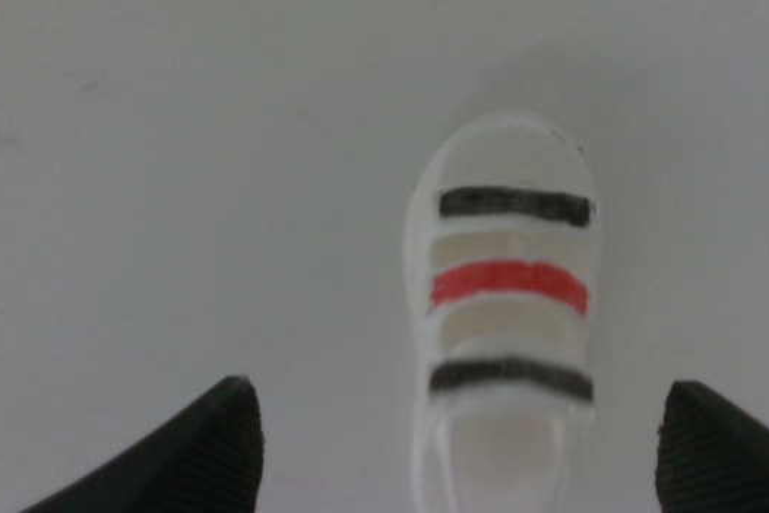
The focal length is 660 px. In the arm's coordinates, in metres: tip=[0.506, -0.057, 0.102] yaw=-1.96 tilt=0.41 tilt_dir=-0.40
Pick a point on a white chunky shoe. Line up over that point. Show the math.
White chunky shoe: at (502, 244)
Spot straight below the gripper: (447, 391)
Error right in the picture ≈ 0.014 m
Error up in the picture ≈ 0.037 m
Picture right, in the arm's axes = (cos(yaw), sin(yaw)) = (cos(-1.96), sin(-1.96)) = (-0.379, -0.925)
Picture up, in the arm's axes = (-sin(yaw), cos(yaw)) = (0.925, -0.379)
Move = error right * picture right + error up * picture up = 0.014 * (-0.379, -0.925) + 0.037 * (0.925, -0.379) = (0.029, -0.027) m
Target = tip + move = (0.506, -0.057) + (0.029, -0.027) = (0.535, -0.084) m
Length of the move = sqrt(0.029^2 + (-0.027)^2) = 0.040 m
Lined up to begin with (within 0.02 m)? 0.040 >= 0.02, so no
